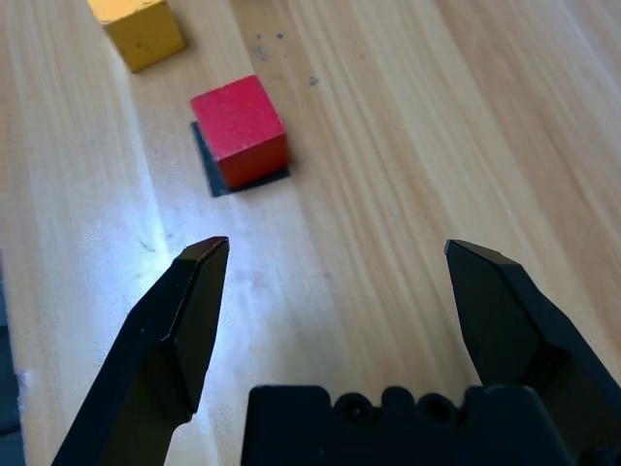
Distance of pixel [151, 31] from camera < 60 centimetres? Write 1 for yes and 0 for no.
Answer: 1
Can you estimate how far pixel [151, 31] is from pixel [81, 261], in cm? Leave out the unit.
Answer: 14.4
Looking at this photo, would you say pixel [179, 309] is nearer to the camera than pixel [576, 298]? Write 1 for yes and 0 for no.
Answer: 1
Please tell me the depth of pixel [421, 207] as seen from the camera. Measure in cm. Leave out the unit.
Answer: 22.7
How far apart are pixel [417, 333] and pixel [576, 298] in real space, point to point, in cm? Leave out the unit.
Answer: 9.4
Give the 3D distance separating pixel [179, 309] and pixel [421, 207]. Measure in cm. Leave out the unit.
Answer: 17.5
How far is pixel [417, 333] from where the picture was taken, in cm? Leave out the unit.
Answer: 20.7
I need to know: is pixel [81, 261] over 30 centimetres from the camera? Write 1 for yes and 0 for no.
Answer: 0
